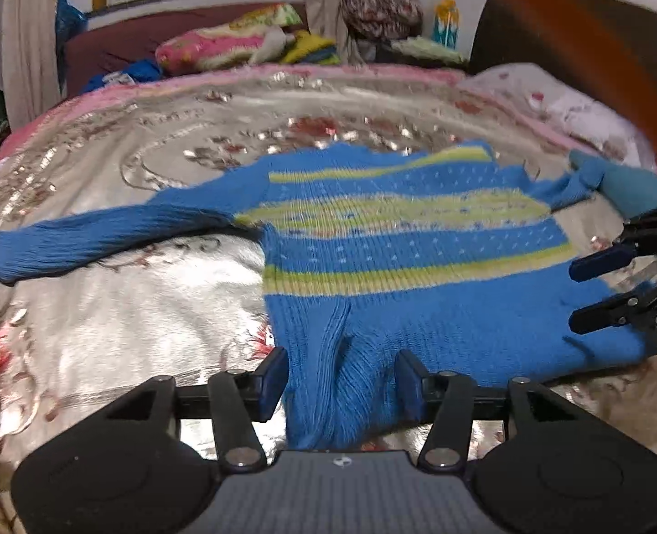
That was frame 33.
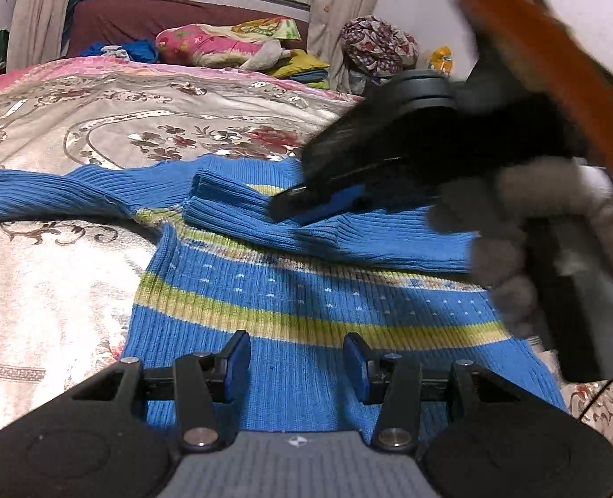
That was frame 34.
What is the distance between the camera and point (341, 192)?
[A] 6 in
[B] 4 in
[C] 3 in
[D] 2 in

A

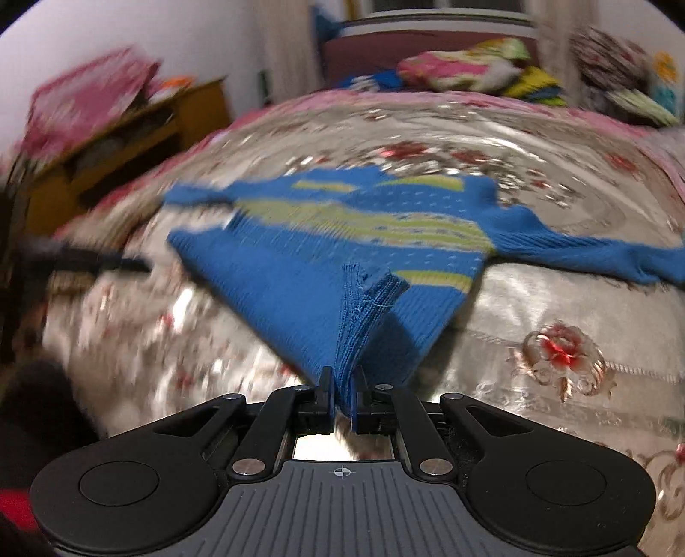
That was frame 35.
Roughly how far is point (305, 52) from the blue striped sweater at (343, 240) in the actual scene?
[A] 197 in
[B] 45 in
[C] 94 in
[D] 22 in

C

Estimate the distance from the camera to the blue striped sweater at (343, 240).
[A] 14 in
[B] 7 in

A

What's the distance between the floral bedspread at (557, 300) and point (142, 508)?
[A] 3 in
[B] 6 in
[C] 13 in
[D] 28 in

C

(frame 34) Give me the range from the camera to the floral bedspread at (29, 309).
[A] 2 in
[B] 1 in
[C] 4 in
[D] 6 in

D

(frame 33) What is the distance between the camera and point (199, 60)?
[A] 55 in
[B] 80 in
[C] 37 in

A

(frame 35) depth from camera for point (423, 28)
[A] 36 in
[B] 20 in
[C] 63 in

C

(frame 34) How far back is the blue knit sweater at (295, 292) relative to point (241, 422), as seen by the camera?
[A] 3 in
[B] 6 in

A

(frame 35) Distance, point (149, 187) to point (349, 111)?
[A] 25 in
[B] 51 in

A

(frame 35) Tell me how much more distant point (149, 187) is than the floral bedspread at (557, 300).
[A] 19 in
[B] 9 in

A

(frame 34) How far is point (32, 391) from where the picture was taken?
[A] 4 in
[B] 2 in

A

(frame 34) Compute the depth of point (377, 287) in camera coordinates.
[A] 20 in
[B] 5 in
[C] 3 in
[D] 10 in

D

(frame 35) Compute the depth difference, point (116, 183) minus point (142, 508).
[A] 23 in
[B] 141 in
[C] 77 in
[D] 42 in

D

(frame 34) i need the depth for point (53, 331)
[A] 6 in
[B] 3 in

A

